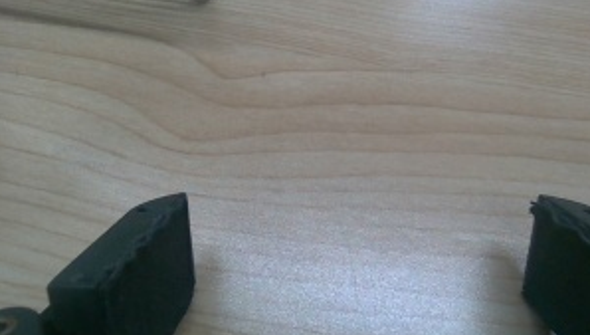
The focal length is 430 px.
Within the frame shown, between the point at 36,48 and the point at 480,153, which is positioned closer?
the point at 480,153

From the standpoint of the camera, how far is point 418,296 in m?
0.099

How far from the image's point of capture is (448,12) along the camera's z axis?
0.490ft

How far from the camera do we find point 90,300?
6.0 cm

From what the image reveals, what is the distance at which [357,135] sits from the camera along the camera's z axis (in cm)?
12.4

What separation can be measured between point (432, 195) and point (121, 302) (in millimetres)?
80

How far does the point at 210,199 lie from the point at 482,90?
8.7cm

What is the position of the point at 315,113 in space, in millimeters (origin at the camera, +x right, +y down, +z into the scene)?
(6, -16, 129)

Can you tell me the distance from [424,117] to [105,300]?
3.87 inches

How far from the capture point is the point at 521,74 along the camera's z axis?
13.3 cm

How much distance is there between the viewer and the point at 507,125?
12.3 cm

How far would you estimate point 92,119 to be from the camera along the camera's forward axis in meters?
0.133

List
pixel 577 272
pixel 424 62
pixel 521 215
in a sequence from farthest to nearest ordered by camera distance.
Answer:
pixel 424 62 > pixel 521 215 > pixel 577 272

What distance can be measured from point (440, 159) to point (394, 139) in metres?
0.014

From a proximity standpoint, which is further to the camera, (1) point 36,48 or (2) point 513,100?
(1) point 36,48

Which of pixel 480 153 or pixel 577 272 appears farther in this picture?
pixel 480 153

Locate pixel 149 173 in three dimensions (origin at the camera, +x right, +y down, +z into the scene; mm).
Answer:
(-40, 2, 121)

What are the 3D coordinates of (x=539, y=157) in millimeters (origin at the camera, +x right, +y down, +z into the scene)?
(69, -3, 117)

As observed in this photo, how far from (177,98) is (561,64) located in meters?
0.122

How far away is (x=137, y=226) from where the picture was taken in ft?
0.247

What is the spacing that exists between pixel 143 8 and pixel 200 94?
0.047 m

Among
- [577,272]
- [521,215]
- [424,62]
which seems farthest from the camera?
[424,62]

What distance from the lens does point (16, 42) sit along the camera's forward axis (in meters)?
0.152
